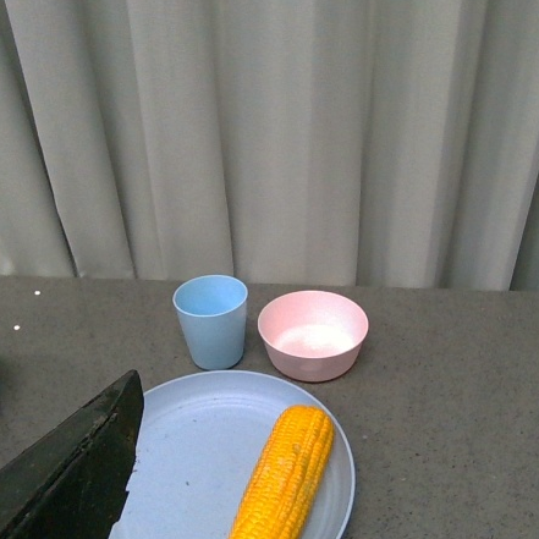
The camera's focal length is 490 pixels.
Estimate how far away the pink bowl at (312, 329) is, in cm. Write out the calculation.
Physical span ~ 11.4 cm
Edge pixels: (262, 336), (364, 336)
Span in pixels = 364 - 262 = 102 px
Depth = focal length * physical span / span in pixels = 490 * 11.4 / 102 = 54.8 cm
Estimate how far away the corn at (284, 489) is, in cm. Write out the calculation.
Physical span ~ 4.9 cm
Edge pixels: (251, 476), (313, 500)
Span in pixels = sqrt((313 - 251)**2 + (500 - 476)**2) = 66 px
Depth = focal length * physical span / span in pixels = 490 * 4.9 / 66 = 36.4 cm
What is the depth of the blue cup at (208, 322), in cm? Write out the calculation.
Physical span ~ 6.6 cm
Edge pixels: (180, 322), (245, 322)
Span in pixels = 245 - 180 = 65 px
Depth = focal length * physical span / span in pixels = 490 * 6.6 / 65 = 49.8 cm
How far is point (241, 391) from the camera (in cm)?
48.1
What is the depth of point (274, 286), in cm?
68.2
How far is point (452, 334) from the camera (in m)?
0.58
